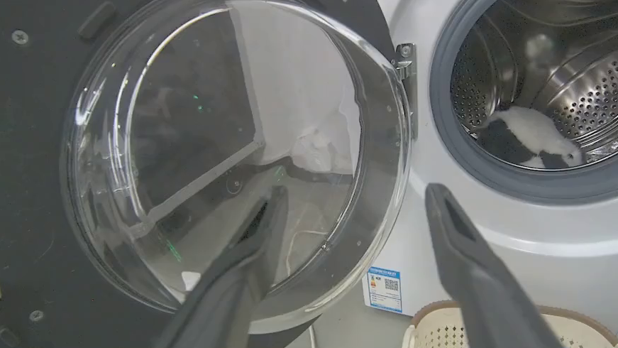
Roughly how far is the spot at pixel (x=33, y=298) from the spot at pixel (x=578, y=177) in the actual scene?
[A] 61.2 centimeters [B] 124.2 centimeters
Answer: A
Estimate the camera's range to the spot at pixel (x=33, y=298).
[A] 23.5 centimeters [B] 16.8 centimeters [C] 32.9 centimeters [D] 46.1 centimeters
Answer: A
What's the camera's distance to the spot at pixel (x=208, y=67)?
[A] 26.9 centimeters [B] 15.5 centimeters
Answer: A
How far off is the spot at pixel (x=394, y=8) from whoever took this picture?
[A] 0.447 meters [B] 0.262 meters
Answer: A
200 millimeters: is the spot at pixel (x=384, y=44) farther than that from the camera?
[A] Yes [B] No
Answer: A
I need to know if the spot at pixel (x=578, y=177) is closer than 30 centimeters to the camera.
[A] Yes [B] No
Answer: B
